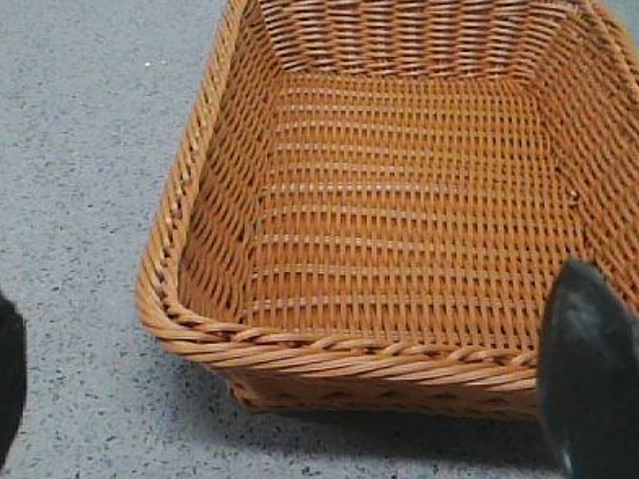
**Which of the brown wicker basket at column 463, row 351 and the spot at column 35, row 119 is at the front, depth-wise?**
the brown wicker basket at column 463, row 351

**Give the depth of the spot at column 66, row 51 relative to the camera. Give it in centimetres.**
approx. 56.6 centimetres

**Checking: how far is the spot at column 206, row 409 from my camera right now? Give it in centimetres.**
approx. 33.3 centimetres

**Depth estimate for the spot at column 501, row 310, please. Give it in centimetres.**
approx. 37.2 centimetres

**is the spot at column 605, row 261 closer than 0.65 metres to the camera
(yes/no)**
yes

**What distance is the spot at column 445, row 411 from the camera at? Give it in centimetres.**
approx. 32.7 centimetres

